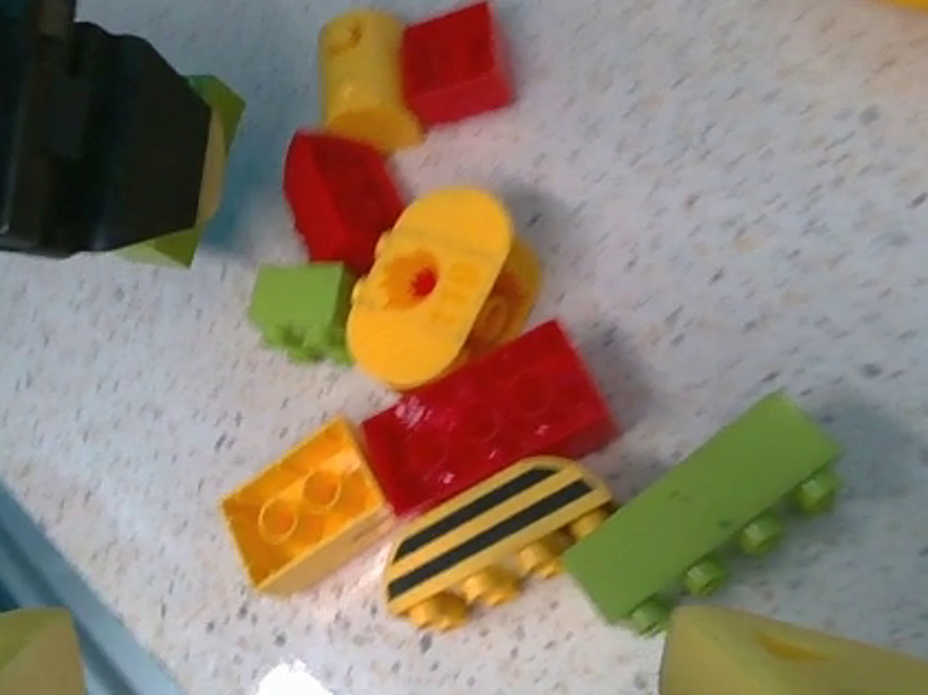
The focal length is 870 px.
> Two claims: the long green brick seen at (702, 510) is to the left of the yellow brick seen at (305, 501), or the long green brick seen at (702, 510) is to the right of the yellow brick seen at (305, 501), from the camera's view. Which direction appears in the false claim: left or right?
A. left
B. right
A
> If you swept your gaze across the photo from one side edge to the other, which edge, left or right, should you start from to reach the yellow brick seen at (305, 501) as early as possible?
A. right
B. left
B
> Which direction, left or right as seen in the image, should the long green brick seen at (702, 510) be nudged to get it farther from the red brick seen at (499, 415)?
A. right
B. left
A
